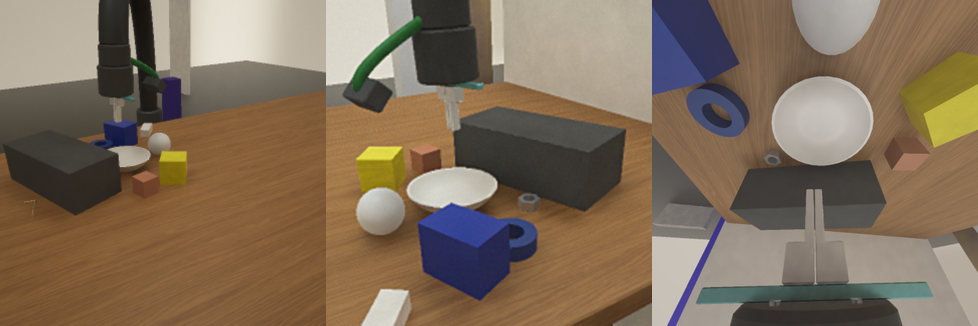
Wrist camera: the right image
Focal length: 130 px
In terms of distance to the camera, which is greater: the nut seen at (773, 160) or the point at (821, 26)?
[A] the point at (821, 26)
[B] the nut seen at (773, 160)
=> B
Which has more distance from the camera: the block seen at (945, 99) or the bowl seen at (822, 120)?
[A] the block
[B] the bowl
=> B
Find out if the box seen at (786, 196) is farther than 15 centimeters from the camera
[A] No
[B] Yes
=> B
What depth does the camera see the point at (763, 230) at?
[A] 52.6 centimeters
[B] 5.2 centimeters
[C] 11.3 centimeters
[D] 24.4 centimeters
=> A
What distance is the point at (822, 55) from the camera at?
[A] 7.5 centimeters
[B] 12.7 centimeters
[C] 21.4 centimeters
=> B
